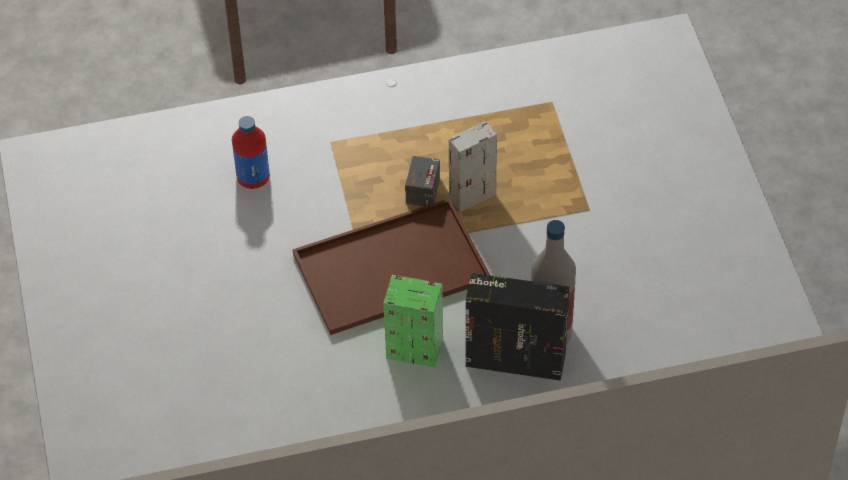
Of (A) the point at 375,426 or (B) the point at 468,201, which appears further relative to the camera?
(B) the point at 468,201

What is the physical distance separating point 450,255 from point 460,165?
0.552 ft

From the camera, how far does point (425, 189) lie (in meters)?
4.061

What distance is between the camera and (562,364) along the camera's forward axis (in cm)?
384.3

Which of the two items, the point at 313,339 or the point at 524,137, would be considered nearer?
the point at 313,339

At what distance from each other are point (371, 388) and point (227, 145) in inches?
24.45

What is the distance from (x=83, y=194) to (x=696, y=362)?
47.35 inches

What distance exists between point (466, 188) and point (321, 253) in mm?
289

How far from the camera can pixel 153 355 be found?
3.910 meters

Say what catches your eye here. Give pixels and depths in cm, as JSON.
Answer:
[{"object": "box", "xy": [413, 320], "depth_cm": 378.6}, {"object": "bottle", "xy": [250, 154], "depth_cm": 405.8}]

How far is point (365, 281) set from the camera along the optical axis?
13.107ft

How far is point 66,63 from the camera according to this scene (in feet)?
17.954

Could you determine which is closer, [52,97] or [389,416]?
[389,416]

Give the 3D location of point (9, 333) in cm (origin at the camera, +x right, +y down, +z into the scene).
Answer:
(-92.7, 20.9, 497.7)

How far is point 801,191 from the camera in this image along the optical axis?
17.024 ft

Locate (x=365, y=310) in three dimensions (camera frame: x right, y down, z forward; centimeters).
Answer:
(-10.4, 12.5, 395.6)

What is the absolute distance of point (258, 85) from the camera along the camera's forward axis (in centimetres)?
541.8

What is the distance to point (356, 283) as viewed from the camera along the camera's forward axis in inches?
157.19
